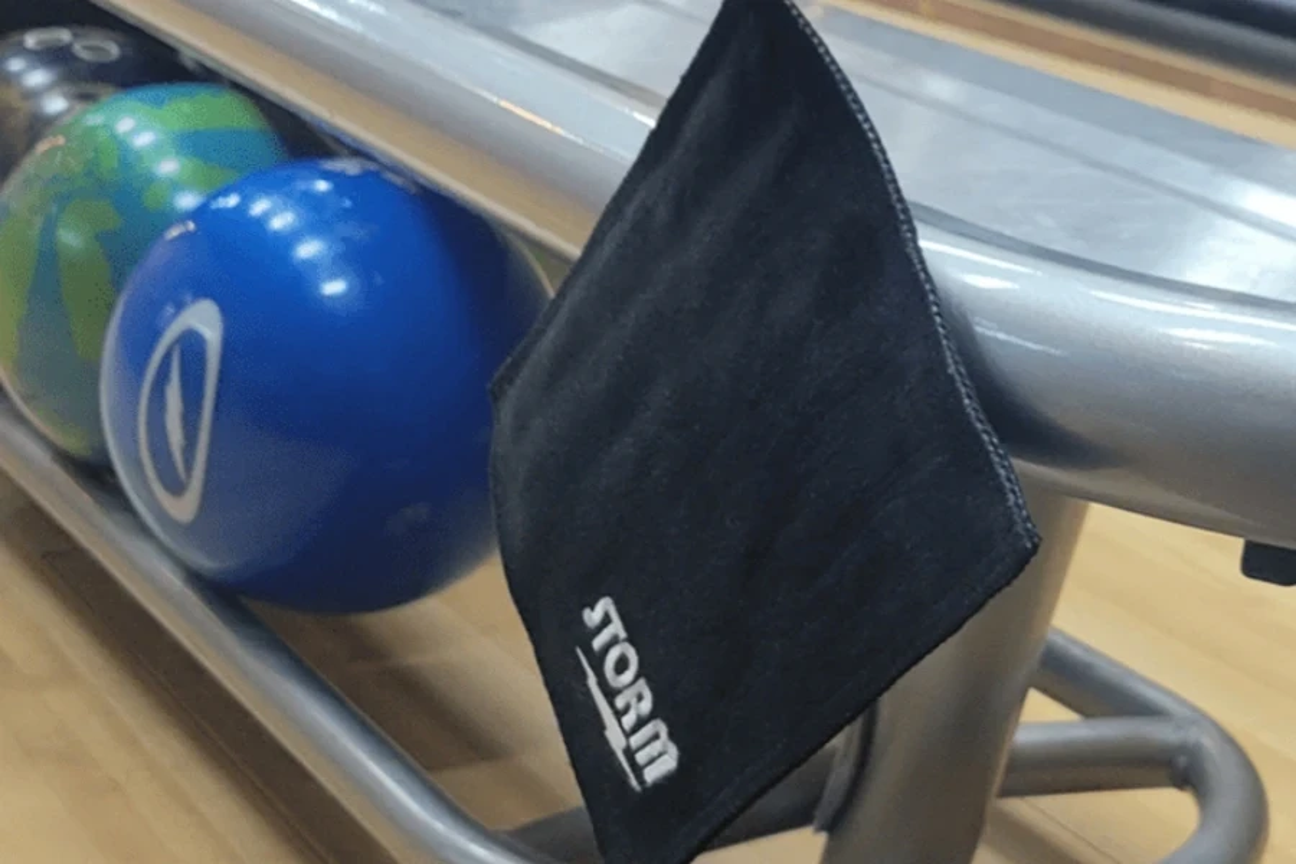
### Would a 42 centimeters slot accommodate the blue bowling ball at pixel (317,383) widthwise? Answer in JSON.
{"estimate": true}

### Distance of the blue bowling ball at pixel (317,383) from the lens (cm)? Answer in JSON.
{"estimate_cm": 109.8}

